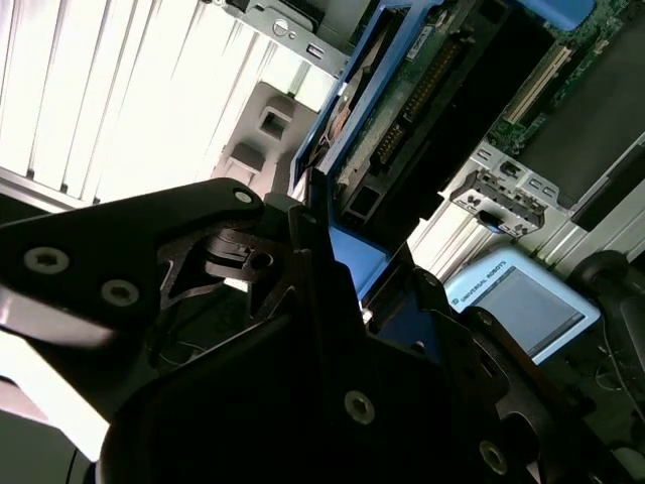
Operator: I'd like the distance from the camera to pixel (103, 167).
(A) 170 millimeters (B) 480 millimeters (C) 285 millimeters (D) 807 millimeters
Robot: (B) 480 millimeters
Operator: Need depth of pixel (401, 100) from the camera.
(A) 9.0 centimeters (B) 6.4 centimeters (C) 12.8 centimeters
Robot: (C) 12.8 centimeters
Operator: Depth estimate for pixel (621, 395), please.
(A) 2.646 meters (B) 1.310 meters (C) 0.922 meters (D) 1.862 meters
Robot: (D) 1.862 meters
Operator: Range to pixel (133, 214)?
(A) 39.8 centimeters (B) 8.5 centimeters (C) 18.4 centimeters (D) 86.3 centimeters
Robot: (B) 8.5 centimeters
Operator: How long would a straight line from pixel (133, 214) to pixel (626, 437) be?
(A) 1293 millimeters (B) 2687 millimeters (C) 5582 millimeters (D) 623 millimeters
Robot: (B) 2687 millimeters
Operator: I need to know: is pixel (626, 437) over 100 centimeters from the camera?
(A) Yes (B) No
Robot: (A) Yes
